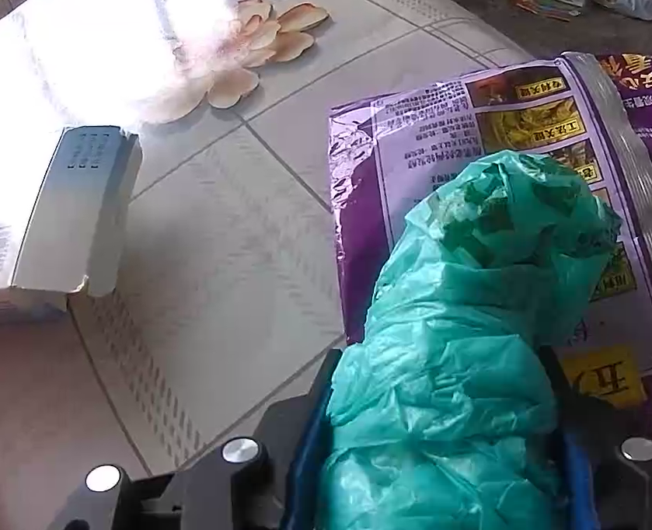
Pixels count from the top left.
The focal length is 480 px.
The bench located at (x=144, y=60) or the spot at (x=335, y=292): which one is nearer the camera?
the spot at (x=335, y=292)
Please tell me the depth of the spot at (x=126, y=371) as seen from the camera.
approx. 14 cm
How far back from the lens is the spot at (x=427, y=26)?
approx. 21 cm
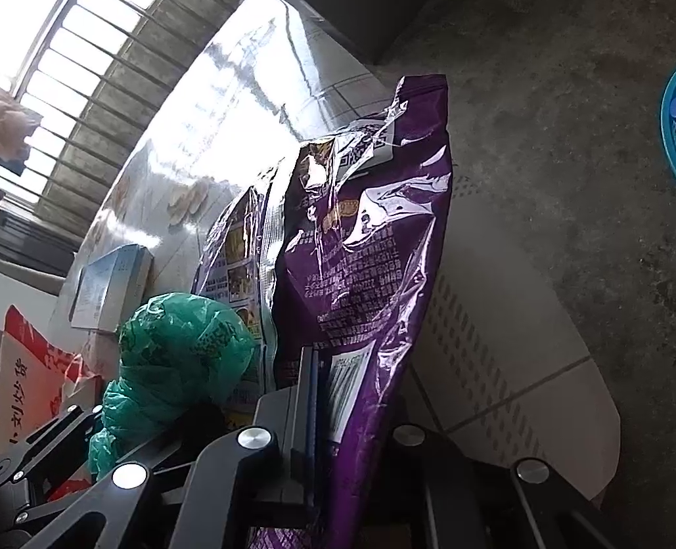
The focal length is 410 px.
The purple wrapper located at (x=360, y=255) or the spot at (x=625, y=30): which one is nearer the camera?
the purple wrapper located at (x=360, y=255)
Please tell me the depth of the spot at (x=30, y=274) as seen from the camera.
approx. 136 cm
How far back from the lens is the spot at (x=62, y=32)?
approx. 158 cm
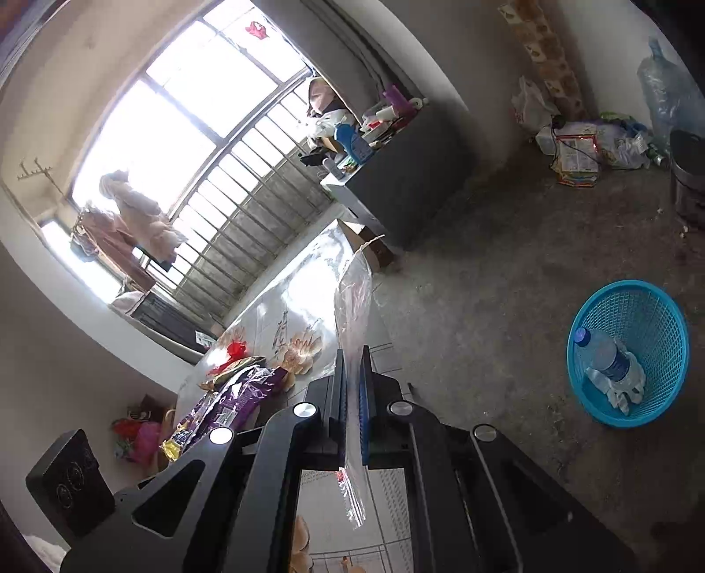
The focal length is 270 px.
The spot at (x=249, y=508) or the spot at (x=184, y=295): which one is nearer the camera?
the spot at (x=249, y=508)
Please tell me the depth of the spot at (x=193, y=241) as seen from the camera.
approx. 230 cm
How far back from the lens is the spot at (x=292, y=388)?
approx. 33 cm
